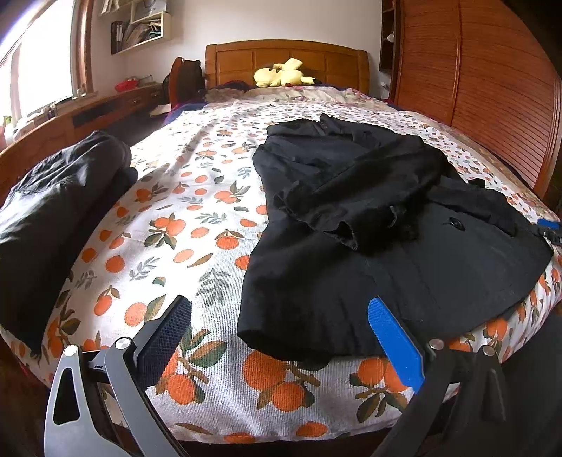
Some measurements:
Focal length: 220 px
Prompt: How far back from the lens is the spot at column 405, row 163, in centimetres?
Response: Somewhere near 30.4 centimetres.

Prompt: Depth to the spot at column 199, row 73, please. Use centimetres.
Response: It's 133.6 centimetres away.

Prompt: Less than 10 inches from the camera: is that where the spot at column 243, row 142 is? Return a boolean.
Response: false

